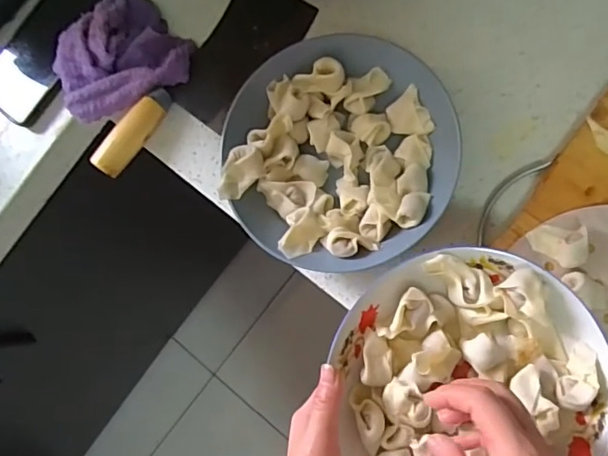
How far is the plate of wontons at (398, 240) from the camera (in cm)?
49.7
